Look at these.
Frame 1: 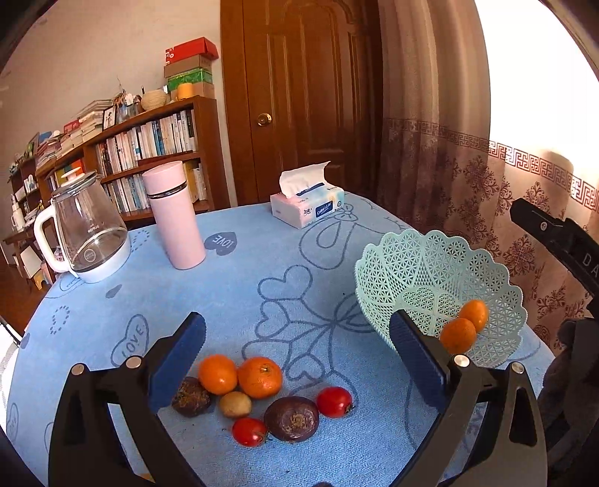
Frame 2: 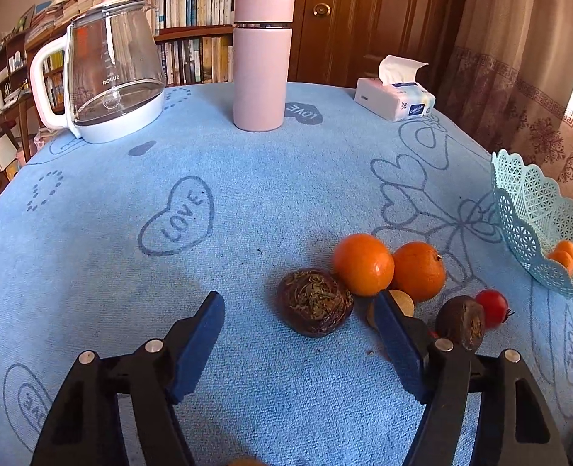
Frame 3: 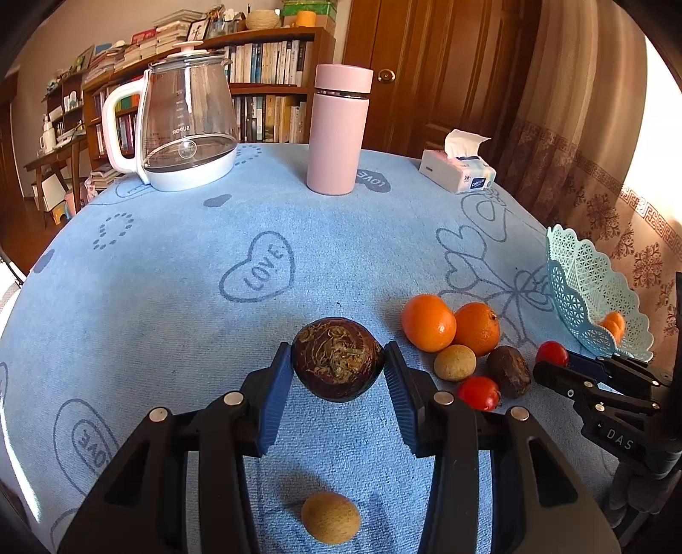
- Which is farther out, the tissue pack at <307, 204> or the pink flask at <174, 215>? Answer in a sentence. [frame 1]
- The more distant is the tissue pack.
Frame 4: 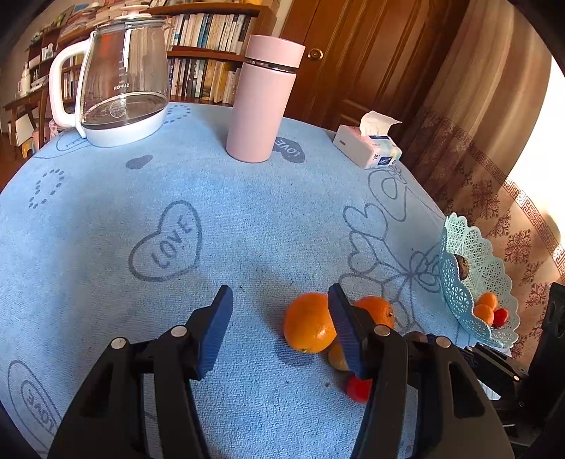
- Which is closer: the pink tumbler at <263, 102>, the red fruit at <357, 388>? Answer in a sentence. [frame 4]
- The red fruit is closer to the camera.
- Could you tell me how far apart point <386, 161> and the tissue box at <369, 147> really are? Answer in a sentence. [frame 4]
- My estimate is 3.1 inches.
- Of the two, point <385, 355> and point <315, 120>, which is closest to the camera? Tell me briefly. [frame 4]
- Should be point <385, 355>.
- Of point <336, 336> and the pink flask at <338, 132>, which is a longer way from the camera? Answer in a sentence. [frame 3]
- The pink flask at <338, 132> lies farther out.
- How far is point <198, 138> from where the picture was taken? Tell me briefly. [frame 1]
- Roughly 34.9 inches from the viewpoint.
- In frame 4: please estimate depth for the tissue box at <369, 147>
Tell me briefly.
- Estimated at 13.3 inches.
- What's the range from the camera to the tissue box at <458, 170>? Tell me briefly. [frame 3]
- 14.2 inches or so.
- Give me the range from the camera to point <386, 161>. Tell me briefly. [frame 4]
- Roughly 15.3 inches from the viewpoint.
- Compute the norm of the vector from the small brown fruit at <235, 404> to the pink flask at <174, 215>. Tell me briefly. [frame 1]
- Somewhere around 10.1 inches.
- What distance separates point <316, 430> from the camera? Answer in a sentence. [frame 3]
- I'd say 4.9 inches.
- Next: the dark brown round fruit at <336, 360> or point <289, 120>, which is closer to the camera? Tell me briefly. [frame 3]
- Going with the dark brown round fruit at <336, 360>.
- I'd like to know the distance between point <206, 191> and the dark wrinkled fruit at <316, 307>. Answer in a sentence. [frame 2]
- They're about 5.3 inches apart.
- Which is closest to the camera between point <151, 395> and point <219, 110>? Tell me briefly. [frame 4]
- Closer: point <151, 395>
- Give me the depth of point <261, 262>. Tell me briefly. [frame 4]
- Somewhere near 6.9 inches.
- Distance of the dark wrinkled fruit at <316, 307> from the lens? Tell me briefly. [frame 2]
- Close to 4.9 inches.
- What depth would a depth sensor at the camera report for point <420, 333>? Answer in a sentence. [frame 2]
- Its depth is about 3.1 inches.
